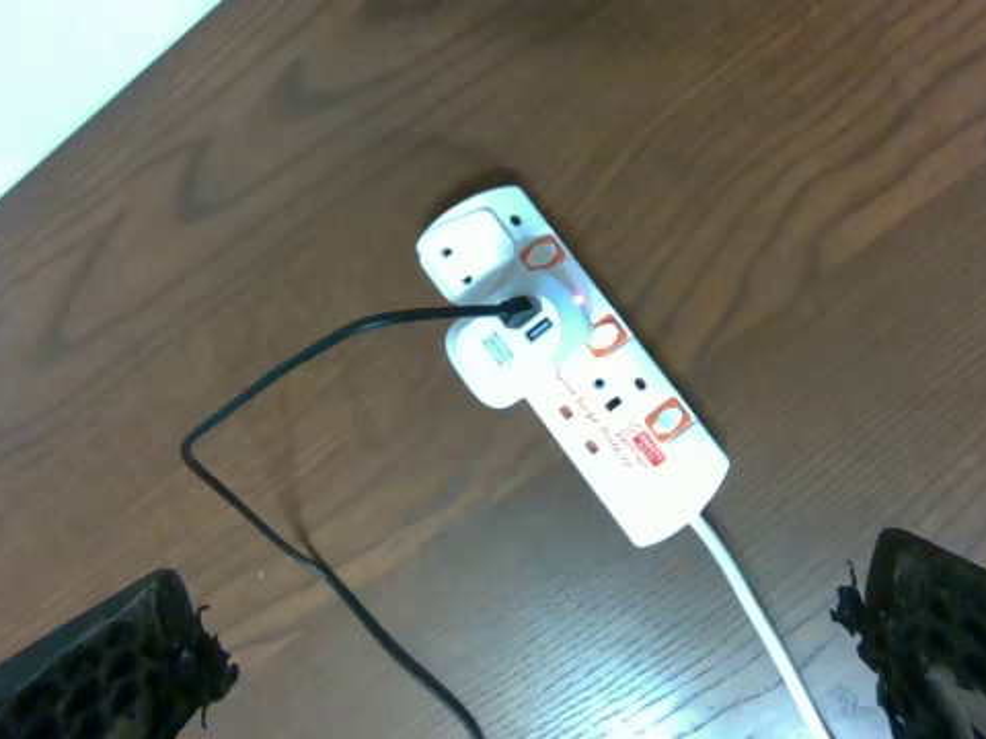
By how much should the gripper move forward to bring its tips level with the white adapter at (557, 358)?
228 mm
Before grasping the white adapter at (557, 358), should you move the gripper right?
Yes
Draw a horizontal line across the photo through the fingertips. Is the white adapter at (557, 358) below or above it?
Above
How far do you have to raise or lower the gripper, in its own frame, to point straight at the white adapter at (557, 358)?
61 mm down
